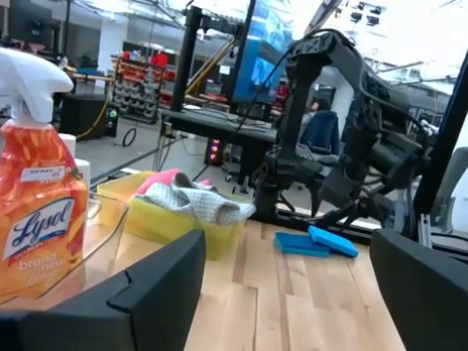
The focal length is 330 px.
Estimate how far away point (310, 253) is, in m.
0.662
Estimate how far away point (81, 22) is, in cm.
467.8
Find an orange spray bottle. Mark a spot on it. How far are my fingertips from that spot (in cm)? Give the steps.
Where the fingertips would meet: pixel (292, 241), depth ≈ 11.0 cm
Orange spray bottle: pixel (22, 216), depth ≈ 29.9 cm
Forward = object depth - fingertip depth = 29.9 - 11.0 = 18.9 cm
Right of the fingertips ≈ -23.2 cm
Down from the fingertips ≈ 1.1 cm
Straight-line distance = √(forward² + right² + down²) = √(18.9² + (-23.2)² + 1.1²) = 29.9 cm
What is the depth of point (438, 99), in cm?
491.9
